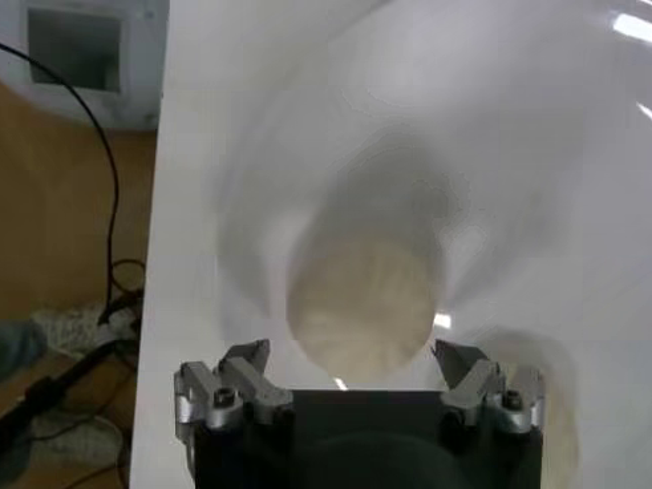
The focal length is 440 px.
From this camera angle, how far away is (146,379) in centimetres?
27.5

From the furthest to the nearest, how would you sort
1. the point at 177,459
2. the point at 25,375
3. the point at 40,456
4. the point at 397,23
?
the point at 25,375 → the point at 40,456 → the point at 177,459 → the point at 397,23

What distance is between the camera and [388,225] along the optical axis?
25.2 cm

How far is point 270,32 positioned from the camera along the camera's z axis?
0.25 meters

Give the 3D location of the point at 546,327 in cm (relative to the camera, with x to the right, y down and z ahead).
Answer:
(13.0, 4.9, 25.3)

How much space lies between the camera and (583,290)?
9.82 inches

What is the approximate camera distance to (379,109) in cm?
24.1

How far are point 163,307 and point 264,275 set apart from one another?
0.07 meters

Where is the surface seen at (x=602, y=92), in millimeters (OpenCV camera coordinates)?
(151, -83, 233)

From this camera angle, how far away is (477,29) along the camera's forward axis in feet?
0.75

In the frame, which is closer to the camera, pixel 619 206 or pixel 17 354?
pixel 619 206

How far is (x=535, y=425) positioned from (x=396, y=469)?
0.06m

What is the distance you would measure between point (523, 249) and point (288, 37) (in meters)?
0.18

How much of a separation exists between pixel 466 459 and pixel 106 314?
75.7cm

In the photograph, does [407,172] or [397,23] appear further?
[407,172]

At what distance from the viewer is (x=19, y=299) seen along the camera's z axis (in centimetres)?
110.6

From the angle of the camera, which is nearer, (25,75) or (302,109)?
(302,109)

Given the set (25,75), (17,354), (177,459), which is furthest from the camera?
(17,354)

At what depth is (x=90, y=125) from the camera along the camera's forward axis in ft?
3.43

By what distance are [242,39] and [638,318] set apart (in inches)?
11.07

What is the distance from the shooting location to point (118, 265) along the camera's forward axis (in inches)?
41.61

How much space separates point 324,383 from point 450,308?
3.48 inches

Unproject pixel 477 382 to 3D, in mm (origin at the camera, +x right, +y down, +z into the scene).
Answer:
(59, 53, 166)
